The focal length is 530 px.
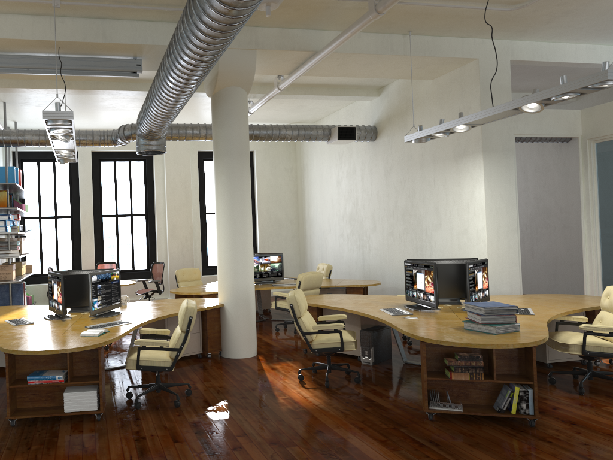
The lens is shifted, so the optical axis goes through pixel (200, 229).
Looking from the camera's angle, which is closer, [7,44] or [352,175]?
[7,44]

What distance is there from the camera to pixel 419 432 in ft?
14.3

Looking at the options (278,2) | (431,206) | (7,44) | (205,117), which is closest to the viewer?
(278,2)

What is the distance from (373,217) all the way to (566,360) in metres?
4.98

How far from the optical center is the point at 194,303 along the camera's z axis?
5.41 meters

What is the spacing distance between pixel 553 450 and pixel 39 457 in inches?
152

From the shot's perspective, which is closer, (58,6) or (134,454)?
(134,454)

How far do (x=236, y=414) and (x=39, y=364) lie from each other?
76.1 inches

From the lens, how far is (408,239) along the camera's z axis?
9614mm

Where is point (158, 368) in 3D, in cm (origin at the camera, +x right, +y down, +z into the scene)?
(-41, 135, 518)

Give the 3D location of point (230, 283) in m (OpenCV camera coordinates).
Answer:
(0.41, 0.73, 7.25)

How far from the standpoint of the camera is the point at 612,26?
7.50 m

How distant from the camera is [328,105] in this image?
11605 millimetres

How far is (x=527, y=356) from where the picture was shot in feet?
14.8

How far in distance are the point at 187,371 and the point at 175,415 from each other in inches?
65.6

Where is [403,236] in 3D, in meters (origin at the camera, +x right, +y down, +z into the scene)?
(3.74, 0.13, 9.76)

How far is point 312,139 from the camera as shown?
10.3 metres

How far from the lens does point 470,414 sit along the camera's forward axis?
177 inches

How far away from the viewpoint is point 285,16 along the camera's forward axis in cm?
677

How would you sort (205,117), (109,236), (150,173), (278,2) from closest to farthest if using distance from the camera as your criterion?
(278,2) → (205,117) → (150,173) → (109,236)

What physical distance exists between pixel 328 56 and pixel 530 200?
820cm

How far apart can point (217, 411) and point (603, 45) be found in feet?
27.3

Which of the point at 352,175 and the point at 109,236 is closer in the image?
the point at 352,175
